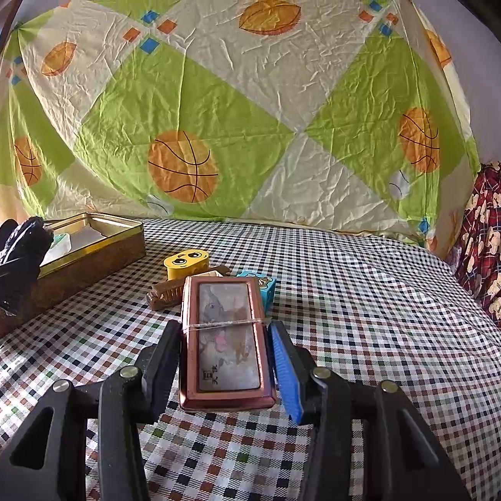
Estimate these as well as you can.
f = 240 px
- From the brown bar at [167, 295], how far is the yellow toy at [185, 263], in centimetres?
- 4.9 cm
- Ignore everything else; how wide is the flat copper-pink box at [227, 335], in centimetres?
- 3.7 cm
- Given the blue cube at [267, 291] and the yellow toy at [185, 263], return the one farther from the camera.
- The yellow toy
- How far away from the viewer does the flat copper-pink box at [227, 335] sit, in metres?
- 0.107 m
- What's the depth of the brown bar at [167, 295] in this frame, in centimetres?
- 23.6 cm
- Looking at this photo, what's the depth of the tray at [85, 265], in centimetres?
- 26.3 cm
